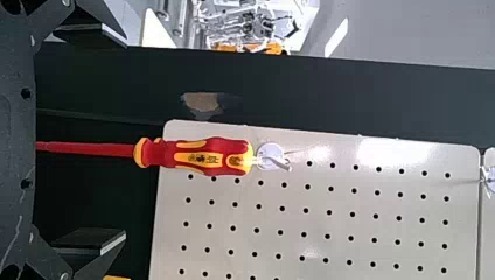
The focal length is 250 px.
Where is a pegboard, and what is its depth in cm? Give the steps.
Pixel: (367, 216)
Opposite edges: (157, 199), (477, 211)
Size in pixels = √((477 − 157)² + (211 − 199)²) = 320 px
Actual size ≈ 39.5 cm
Distance = focal length × actual size / size in pixels = 250 × 39.5 / 320 = 30.9 cm
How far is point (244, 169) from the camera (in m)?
0.212
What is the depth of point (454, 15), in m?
2.114
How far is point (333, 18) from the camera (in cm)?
220.0
